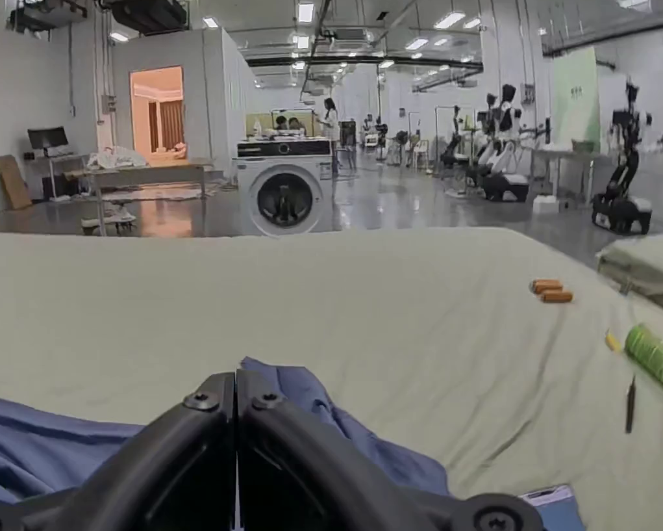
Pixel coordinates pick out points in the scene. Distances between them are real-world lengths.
Q1. How far are the spot at pixel (50, 85) and the spot at pixel (33, 227) from each other? Reply in plain English.
A1. Straight-line distance, the spot at pixel (50, 85) to the spot at pixel (33, 227): 3.60 m.

Q2. How far are the spot at pixel (502, 426) and the spot at pixel (41, 139) from each other? Reply in plain English.
A2. Straight-line distance, the spot at pixel (502, 426) to the spot at pixel (41, 139): 6.69 m.

Q3. How far are the spot at pixel (65, 422) and the spot at pixel (52, 124) from each other? Reply in plain English.
A3. Straight-line distance, the spot at pixel (65, 422) to the spot at pixel (52, 124): 7.11 m.

Q4. Who's farther from the camera here, the spot at pixel (33, 227) or the spot at pixel (52, 124)? Use a full sentence.
A4. Checking the spot at pixel (33, 227) against the spot at pixel (52, 124), the farther from the camera turns out to be the spot at pixel (52, 124).

Q5. is the spot at pixel (50, 85) more distant from the lens than the spot at pixel (434, 100)
A5. No

Q6. Depth comparison between the spot at pixel (502, 426) and the spot at pixel (41, 139): which is farther? Use a full sentence.
A6. In terms of distance to the camera, between the spot at pixel (502, 426) and the spot at pixel (41, 139) the larger belongs to the spot at pixel (41, 139).

Q7. Check whether the distance from the camera to the spot at pixel (65, 422) is below 0.8 m.
A7. Yes

